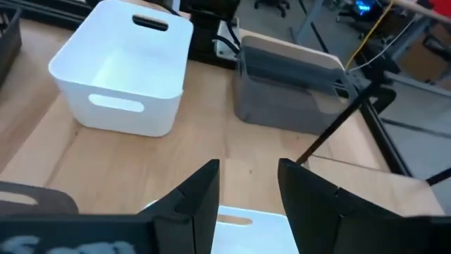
The gap from the gripper tips to the dark basket at <8, 53> is around 35.7 cm.
The remaining forward travel before the fingers are even with the white basket at <118, 65> is 26.8 cm.
For a straight-on approach to the white basket at <118, 65>, shift the end effector 17.9 cm to the left and 2.2 cm up.
